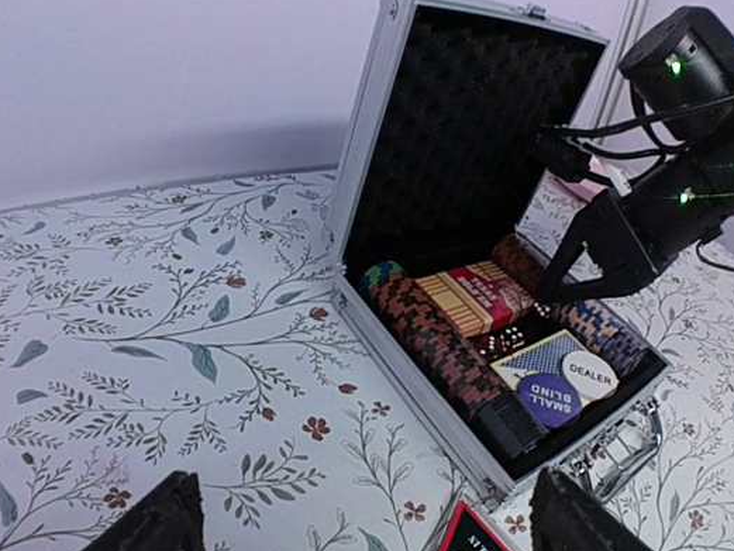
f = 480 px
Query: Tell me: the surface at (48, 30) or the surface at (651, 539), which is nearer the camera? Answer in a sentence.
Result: Measured from the camera, the closer of the surface at (48, 30) and the surface at (651, 539) is the surface at (651, 539).
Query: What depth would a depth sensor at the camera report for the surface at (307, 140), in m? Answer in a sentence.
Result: Relative to the camera, the surface at (307, 140) sits at a depth of 0.573 metres.
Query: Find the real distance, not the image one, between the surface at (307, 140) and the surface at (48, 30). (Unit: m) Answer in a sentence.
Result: A straight line from the surface at (307, 140) to the surface at (48, 30) would be 0.330 metres long.
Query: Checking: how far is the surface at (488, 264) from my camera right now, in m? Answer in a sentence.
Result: The estimated depth of the surface at (488, 264) from the camera is 0.417 metres.
